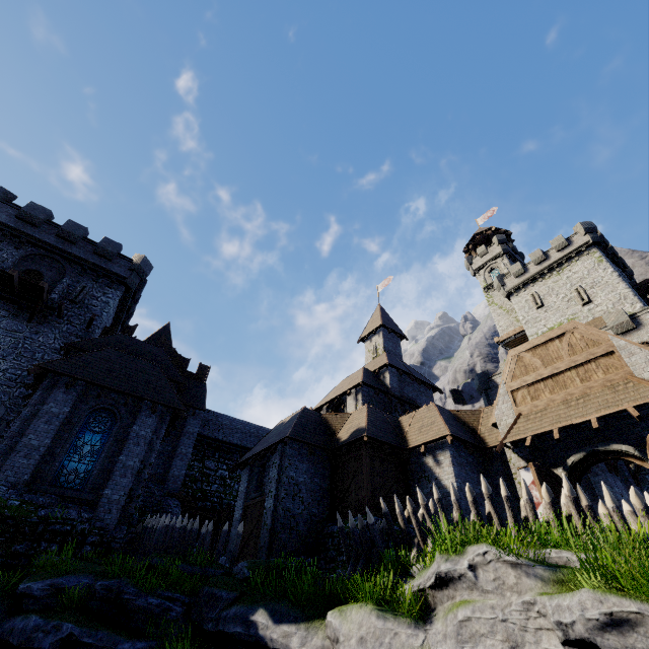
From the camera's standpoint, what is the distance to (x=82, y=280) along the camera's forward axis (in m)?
24.6

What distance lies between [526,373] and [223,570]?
602 inches

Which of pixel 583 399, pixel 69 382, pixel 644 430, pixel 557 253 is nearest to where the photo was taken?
pixel 644 430

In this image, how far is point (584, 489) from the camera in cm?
1828

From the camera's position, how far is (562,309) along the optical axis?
3506cm

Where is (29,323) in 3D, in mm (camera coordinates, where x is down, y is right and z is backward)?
(-33, -19234, -21188)

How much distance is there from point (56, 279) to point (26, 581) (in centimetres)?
2029

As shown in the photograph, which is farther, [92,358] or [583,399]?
[92,358]

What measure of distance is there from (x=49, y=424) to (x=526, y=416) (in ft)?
69.6

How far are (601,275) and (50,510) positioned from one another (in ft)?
151

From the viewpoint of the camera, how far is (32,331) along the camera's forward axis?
2108cm

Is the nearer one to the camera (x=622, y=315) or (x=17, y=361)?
(x=17, y=361)

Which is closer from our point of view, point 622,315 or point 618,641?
point 618,641

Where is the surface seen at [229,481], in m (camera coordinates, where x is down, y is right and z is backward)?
(14.53, -8.79, -30.09)

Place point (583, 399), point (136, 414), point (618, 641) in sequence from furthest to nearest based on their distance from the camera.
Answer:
point (136, 414)
point (583, 399)
point (618, 641)

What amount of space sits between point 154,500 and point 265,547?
9141mm

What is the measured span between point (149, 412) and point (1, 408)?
21.6ft

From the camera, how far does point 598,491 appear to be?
17531mm

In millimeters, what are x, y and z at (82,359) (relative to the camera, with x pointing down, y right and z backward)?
(1863, -12880, -17281)

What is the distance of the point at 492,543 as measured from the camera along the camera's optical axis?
681 cm

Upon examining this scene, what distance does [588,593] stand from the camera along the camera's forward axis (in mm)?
4875

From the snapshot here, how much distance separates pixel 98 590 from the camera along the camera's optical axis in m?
9.81

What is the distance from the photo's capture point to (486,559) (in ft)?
20.7
